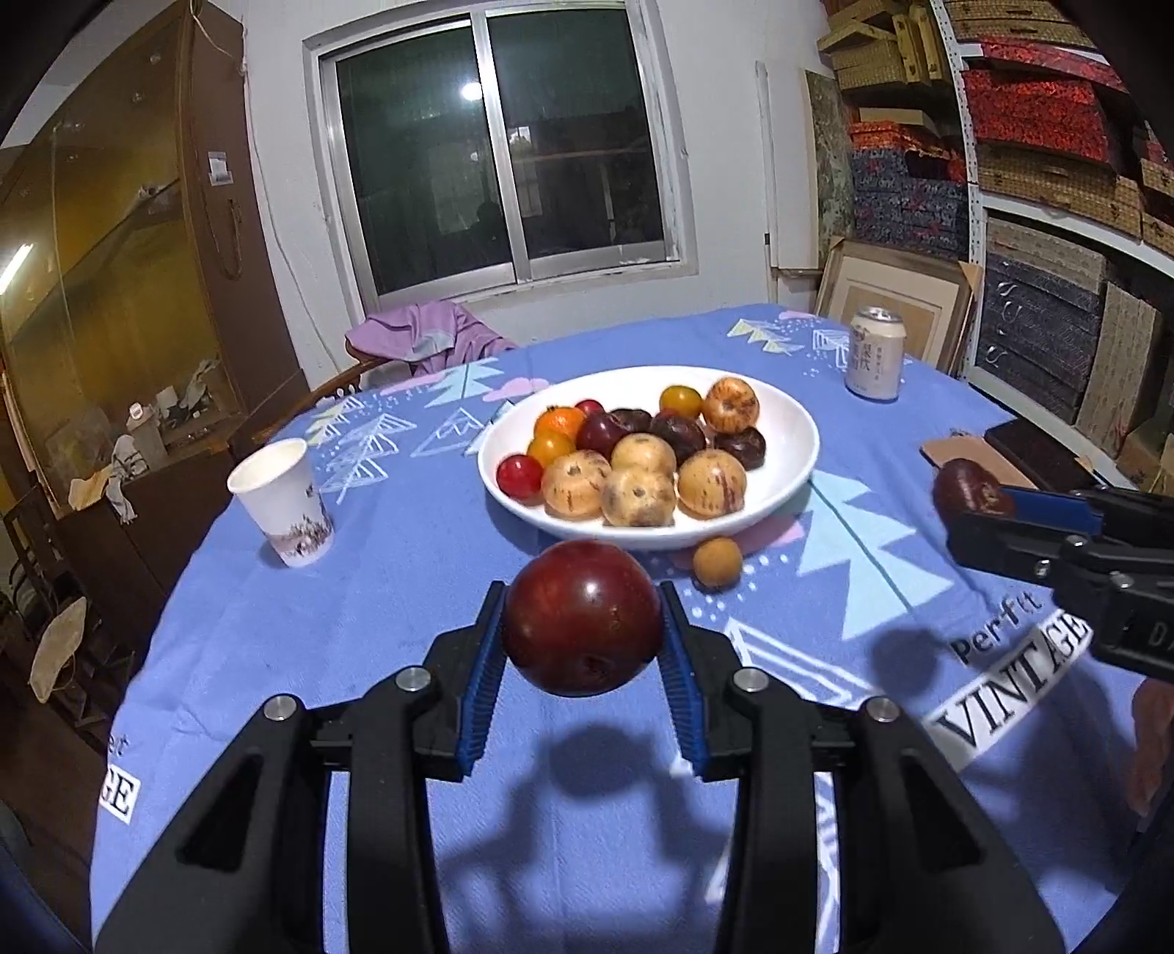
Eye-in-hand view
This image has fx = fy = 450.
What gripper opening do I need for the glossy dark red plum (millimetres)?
about 38 millimeters

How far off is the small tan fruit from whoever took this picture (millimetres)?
about 230 millimeters

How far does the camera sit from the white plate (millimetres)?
about 308 millimeters

